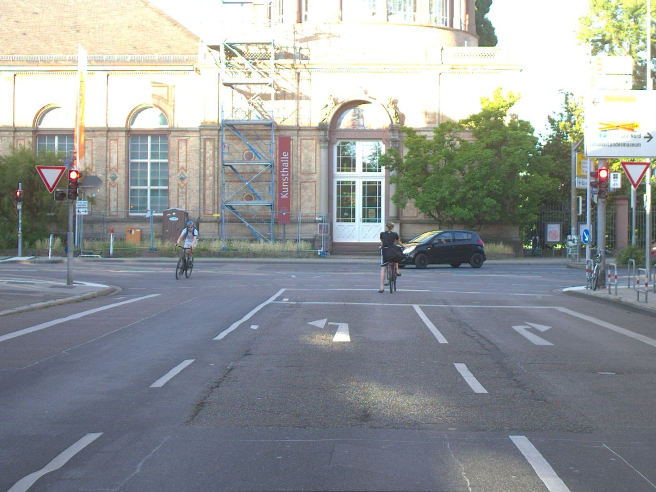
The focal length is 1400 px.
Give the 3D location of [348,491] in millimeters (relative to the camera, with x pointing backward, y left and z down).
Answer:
(-8201, -121, 1423)

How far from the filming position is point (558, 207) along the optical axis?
7518cm

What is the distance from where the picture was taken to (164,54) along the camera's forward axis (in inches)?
2913

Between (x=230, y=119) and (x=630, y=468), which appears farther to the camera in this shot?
(x=230, y=119)

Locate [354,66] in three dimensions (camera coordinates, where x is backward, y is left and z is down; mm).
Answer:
(-71580, -1334, -9106)

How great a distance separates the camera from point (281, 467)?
29.7ft

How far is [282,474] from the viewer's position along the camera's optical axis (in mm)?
8687

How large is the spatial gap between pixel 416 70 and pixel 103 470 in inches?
2510

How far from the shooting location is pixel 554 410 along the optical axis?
12.2 metres

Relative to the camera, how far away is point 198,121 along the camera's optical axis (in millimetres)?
73013

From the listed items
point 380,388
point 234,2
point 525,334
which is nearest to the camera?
point 380,388

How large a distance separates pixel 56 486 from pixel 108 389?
17.5 ft

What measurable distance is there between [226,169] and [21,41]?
45.4 ft

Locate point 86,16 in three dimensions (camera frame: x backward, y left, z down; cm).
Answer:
(-7817, 1343, -1269)

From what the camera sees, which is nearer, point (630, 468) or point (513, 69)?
point (630, 468)

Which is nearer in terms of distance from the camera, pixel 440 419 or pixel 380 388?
pixel 440 419

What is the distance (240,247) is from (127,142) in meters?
10.1

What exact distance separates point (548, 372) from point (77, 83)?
60.8 meters

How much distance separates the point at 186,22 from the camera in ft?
253

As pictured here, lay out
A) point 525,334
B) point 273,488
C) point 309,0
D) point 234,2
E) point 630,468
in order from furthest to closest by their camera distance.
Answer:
1. point 309,0
2. point 234,2
3. point 525,334
4. point 630,468
5. point 273,488

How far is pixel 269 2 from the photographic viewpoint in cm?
7021

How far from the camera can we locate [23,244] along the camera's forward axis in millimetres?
68662

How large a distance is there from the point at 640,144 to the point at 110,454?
30226 millimetres
